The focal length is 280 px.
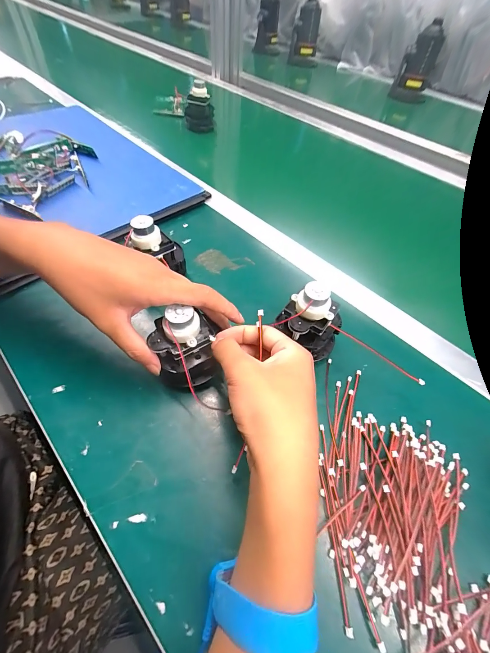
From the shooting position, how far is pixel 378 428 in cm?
26.9

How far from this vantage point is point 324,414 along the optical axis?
0.279 m

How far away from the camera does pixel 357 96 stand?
1.022 meters

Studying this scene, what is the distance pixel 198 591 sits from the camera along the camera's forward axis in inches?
7.88

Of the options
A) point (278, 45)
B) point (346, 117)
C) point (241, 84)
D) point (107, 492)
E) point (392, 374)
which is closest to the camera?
point (107, 492)

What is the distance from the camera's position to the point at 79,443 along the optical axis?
0.253 m

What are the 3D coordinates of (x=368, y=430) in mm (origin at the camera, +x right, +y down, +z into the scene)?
(117, 99, 267)

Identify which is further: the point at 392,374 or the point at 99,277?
the point at 392,374

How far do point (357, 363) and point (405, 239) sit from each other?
2.166ft

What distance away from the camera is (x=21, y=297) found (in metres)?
0.345

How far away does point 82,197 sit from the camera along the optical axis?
46.6 centimetres

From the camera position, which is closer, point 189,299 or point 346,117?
point 189,299

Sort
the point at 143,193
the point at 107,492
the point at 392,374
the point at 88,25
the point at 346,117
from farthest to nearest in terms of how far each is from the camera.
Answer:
the point at 88,25 → the point at 346,117 → the point at 143,193 → the point at 392,374 → the point at 107,492

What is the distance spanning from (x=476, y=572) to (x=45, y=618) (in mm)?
394

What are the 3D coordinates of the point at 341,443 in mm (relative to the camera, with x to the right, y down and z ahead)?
(89, 108, 260)

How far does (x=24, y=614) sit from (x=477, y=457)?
1.505 feet

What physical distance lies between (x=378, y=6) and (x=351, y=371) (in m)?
1.260

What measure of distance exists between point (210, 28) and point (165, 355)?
5.064ft

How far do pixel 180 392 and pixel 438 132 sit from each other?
124.0cm

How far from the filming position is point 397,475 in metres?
0.242

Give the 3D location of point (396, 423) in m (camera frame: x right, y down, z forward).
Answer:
(0.148, 0.095, 0.274)

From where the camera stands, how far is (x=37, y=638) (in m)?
0.269
